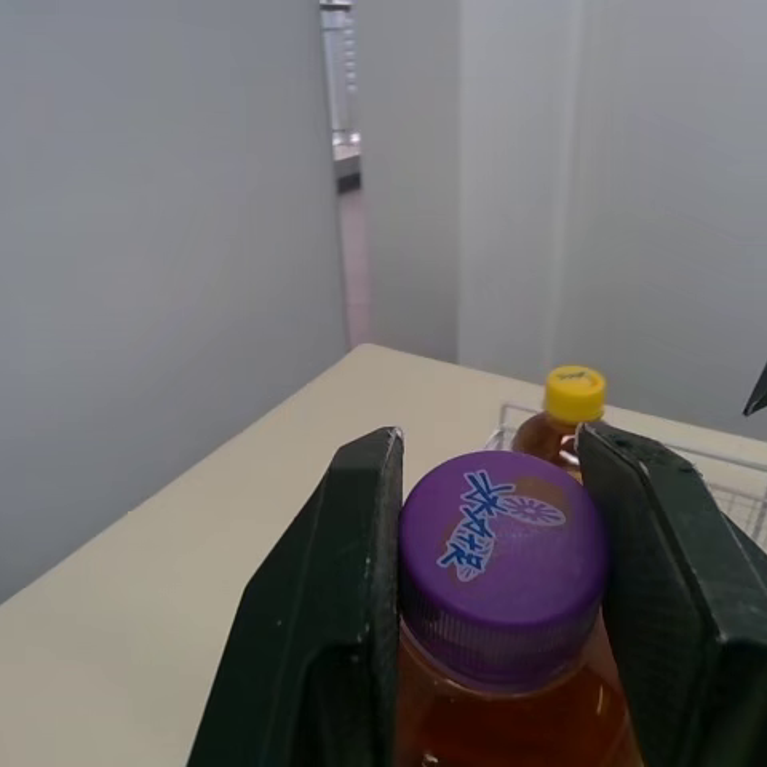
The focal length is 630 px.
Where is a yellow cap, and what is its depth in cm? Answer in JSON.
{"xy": [574, 387], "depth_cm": 29.2}
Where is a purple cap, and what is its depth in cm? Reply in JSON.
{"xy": [504, 555], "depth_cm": 8.0}
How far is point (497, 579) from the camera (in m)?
0.077
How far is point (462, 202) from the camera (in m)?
0.935
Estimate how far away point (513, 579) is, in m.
0.077
